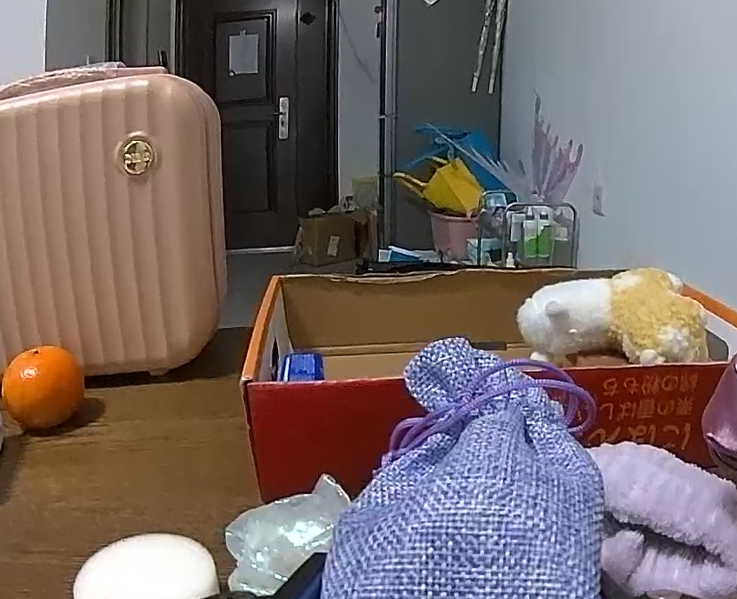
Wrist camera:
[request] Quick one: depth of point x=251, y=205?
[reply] 4.77 metres
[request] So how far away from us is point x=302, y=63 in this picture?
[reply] 4.52 metres
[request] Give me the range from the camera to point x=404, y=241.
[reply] 3.15 metres
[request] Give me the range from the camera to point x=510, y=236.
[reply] 2.05 metres
